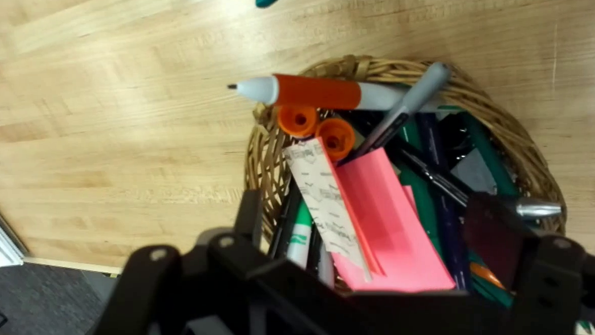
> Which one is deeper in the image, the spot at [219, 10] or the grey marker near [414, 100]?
the spot at [219, 10]
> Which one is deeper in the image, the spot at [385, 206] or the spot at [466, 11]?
the spot at [466, 11]
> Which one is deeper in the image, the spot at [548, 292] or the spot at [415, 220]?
the spot at [415, 220]
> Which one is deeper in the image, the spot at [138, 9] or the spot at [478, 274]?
the spot at [138, 9]
